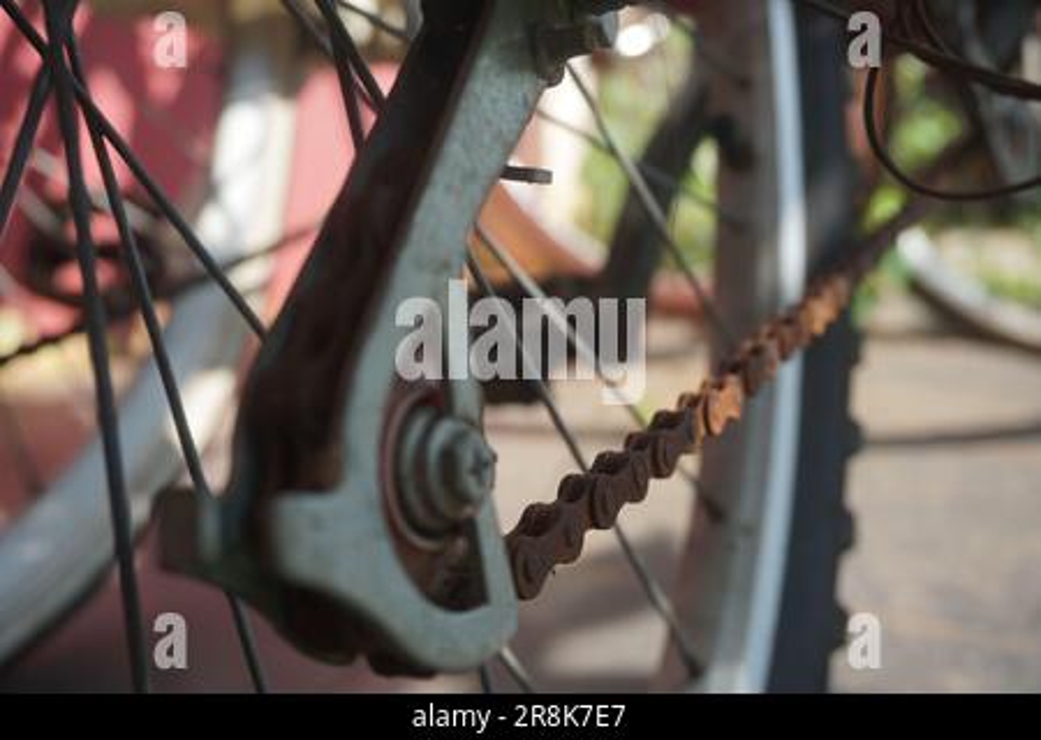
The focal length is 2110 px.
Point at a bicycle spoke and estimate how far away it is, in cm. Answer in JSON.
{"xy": [156, 345], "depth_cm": 65.3}
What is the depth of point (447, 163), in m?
0.565
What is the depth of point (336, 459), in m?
0.537
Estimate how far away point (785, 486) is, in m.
0.921
